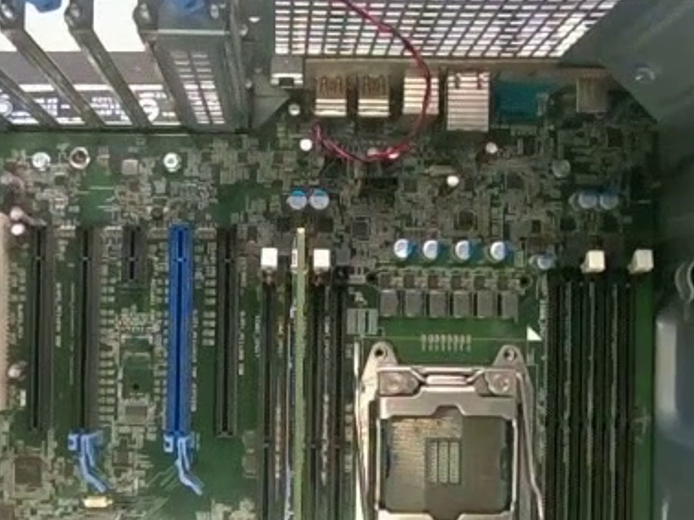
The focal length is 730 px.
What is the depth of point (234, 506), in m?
0.317
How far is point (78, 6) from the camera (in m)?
0.212
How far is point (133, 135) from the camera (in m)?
0.321
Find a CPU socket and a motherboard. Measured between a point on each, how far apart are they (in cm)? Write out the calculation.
CPU socket: at (447, 480), depth ≈ 31.3 cm
Motherboard: at (226, 357), depth ≈ 31.4 cm
Offset in the image plane ≈ 10.9 cm
Depth offset = 31.4 − 31.3 = 0.1 cm
Distance = √(offset in the image plane² + depth offset²) = √(10.9² + 0.1²) = 10.9 cm
